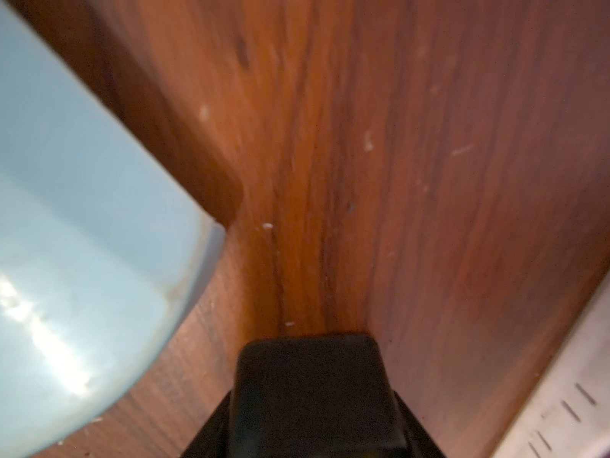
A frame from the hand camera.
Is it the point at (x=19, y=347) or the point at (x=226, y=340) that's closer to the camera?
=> Closer: the point at (x=19, y=347)
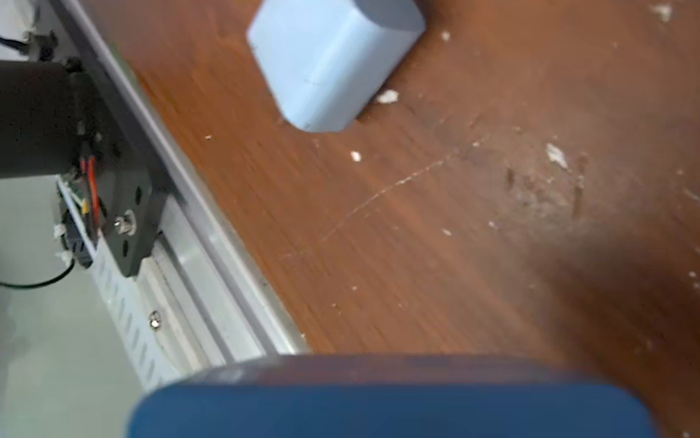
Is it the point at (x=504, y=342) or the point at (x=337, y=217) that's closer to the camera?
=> Closer: the point at (x=504, y=342)
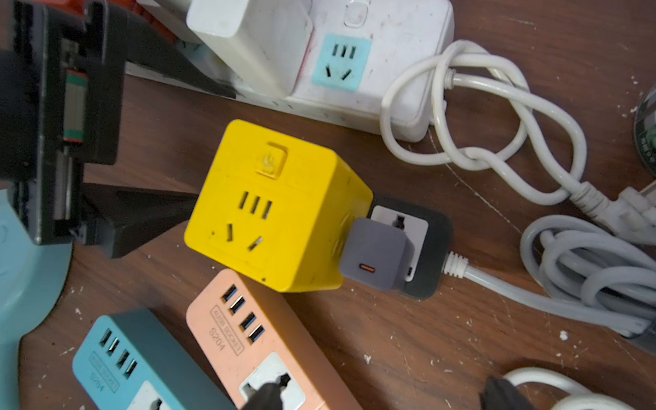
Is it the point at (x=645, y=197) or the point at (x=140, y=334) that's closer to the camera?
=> Closer: the point at (x=645, y=197)
